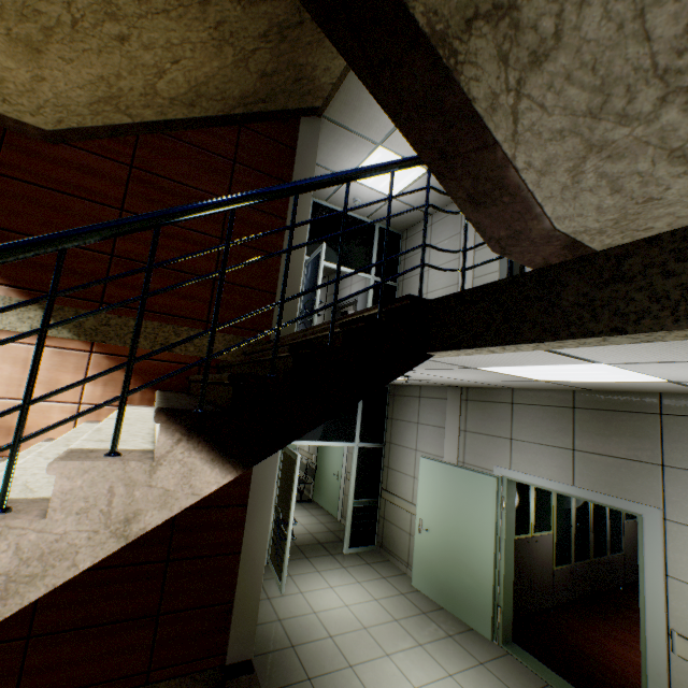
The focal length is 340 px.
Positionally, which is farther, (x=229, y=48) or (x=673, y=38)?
(x=229, y=48)

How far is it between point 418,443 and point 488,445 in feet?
5.00

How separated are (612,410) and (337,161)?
5255 millimetres

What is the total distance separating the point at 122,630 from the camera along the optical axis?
10.8ft

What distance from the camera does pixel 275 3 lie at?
9.42ft

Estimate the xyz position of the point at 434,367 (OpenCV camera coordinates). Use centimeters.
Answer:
(85, 22, 323)

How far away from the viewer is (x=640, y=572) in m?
3.34

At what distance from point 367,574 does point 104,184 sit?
263 inches

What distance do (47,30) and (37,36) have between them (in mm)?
84

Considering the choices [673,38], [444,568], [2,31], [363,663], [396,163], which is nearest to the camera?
[673,38]

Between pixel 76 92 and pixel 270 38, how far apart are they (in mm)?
1754

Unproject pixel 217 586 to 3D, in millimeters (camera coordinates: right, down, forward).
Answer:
(-1363, 2616, 3713)

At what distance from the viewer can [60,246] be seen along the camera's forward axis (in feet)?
3.98

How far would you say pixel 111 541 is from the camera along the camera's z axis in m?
1.14

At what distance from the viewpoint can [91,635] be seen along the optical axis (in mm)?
3182

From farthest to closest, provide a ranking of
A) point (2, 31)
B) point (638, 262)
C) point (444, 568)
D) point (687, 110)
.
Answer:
point (444, 568)
point (2, 31)
point (638, 262)
point (687, 110)

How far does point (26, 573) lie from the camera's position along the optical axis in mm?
1039

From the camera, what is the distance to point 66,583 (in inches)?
123

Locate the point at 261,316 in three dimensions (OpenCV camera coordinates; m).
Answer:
(-1.00, -0.33, 4.20)

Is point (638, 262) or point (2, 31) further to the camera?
point (2, 31)

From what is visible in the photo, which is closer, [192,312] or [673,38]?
[673,38]

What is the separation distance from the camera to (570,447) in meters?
4.07

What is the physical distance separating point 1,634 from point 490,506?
5.25 meters
